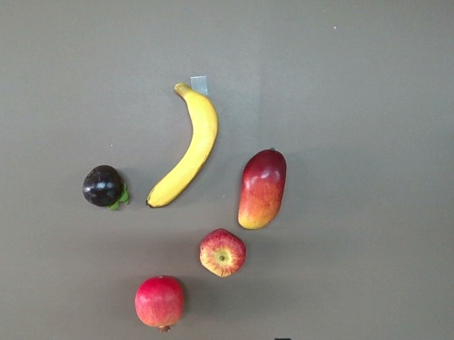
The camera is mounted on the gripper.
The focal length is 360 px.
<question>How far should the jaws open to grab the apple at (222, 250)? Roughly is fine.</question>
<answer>roughly 0.07 m</answer>
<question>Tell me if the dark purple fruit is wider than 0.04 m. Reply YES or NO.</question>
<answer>YES.</answer>
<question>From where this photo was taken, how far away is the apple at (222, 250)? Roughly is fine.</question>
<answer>That's 0.52 m.</answer>
